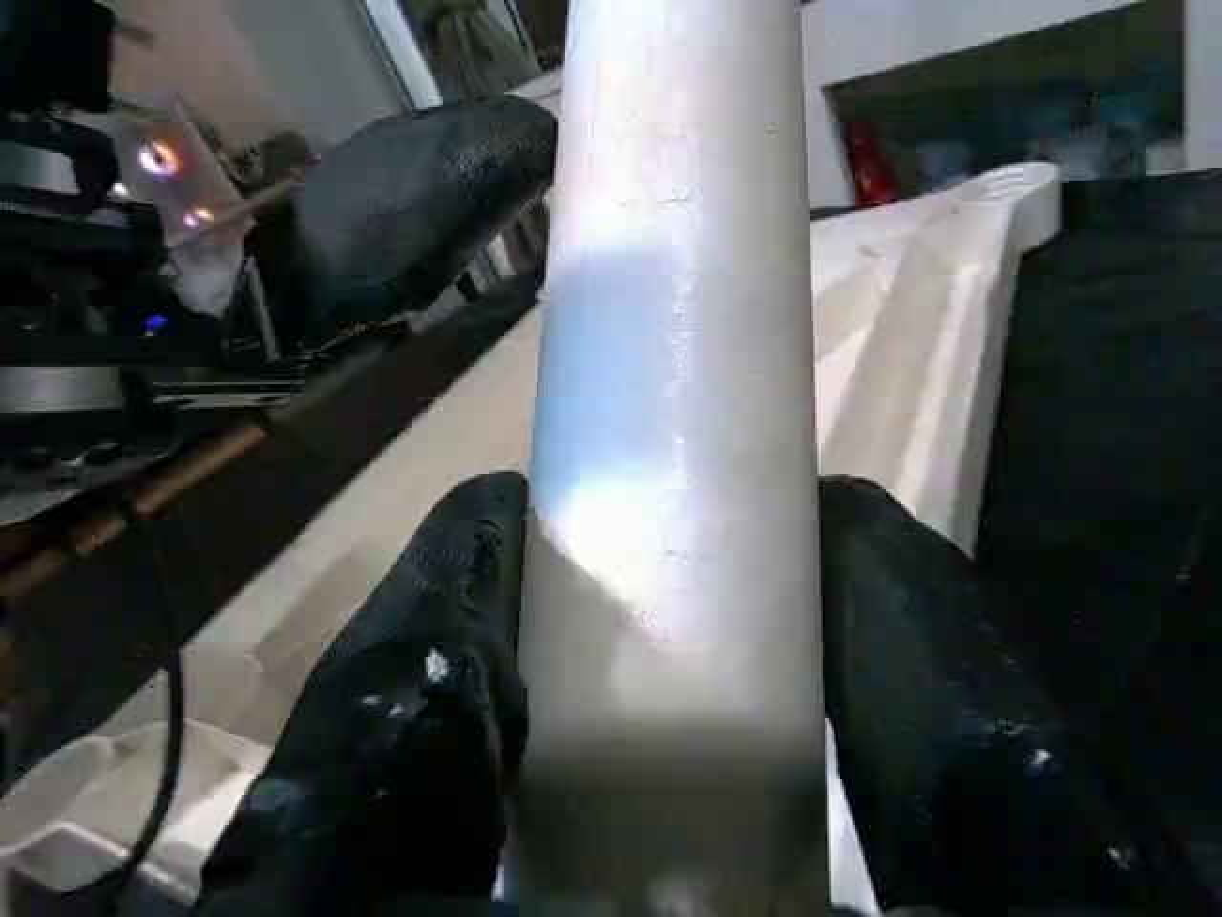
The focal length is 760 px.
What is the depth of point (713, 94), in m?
0.100
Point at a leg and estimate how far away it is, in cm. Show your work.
Location: (669, 285)
Opposite edges: (530, 461), (814, 456)
Span in the image = √((814 - 530)² + (461 - 456)²) = 284 px
True span ≈ 3.6 cm
Depth = focal length · true span / span in the image = 760 · 3.6 / 284 = 9.6 cm
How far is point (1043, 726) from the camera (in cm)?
6.3
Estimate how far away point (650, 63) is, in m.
0.102
